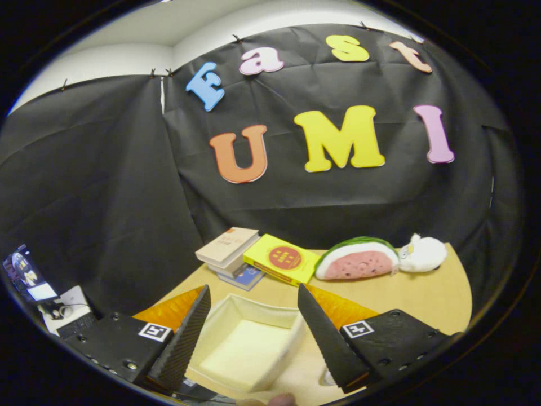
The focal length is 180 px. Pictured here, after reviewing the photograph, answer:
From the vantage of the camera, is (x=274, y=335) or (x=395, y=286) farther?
(x=395, y=286)

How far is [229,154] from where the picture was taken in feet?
2.996

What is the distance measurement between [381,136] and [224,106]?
807 millimetres

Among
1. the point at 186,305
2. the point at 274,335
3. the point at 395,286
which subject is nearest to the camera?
the point at 186,305

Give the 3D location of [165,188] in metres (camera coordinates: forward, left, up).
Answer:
(0.919, 0.597, 0.099)

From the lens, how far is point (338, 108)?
0.648 meters

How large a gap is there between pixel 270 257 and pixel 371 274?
37.0 cm

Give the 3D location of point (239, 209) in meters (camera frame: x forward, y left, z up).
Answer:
(0.968, 0.167, -0.040)

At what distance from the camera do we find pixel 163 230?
887 mm

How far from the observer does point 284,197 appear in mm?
871

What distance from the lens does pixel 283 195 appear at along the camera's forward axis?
87.2 centimetres

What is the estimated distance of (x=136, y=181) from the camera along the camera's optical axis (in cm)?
76.1

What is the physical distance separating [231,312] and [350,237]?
2.162 ft

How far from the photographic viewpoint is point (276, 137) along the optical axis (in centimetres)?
80.6

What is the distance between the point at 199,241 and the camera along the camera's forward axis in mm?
1097

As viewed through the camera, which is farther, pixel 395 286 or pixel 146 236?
pixel 146 236

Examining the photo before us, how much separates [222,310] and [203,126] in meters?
1.024

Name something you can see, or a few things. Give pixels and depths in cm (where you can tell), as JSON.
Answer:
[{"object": "storage box", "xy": [252, 344]}, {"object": "watermelon-slice toy", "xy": [358, 259], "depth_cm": 50.7}, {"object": "yellow box", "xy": [283, 259], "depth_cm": 61.9}, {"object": "white plush toy", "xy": [422, 254]}, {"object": "tan wooden table", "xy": [426, 299]}]
